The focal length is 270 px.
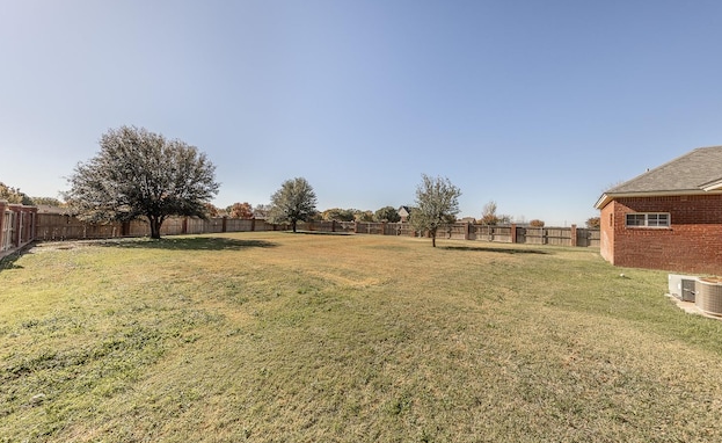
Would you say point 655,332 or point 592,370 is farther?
point 655,332

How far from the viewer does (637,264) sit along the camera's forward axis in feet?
35.0

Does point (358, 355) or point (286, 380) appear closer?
point (286, 380)

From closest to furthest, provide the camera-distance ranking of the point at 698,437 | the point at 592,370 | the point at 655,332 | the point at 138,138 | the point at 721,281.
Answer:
the point at 698,437, the point at 592,370, the point at 655,332, the point at 721,281, the point at 138,138

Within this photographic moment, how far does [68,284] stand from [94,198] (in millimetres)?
14247

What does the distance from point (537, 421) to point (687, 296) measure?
23.0 feet

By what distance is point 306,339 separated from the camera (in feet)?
13.3

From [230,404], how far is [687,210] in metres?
15.2

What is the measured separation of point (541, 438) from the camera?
2.22 metres

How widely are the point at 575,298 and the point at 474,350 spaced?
4.59 meters

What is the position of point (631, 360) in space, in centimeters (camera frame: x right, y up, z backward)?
(362, -186, -350)

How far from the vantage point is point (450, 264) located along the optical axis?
37.1 ft

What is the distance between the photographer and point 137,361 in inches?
135

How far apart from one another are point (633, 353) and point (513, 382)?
7.20 feet

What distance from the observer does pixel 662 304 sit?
19.4 feet

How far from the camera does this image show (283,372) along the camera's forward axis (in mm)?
3182

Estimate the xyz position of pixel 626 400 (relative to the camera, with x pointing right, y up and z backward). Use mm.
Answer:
(2755, -1862, -2708)

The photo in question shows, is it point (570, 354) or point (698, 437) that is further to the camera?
point (570, 354)

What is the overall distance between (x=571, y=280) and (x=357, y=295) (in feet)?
23.9

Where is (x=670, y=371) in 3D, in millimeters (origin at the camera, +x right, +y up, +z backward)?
(3815, -1856, -3212)

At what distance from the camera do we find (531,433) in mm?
2286

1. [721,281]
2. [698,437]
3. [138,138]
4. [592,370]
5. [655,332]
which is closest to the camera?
[698,437]

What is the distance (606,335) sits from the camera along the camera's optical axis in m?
4.29
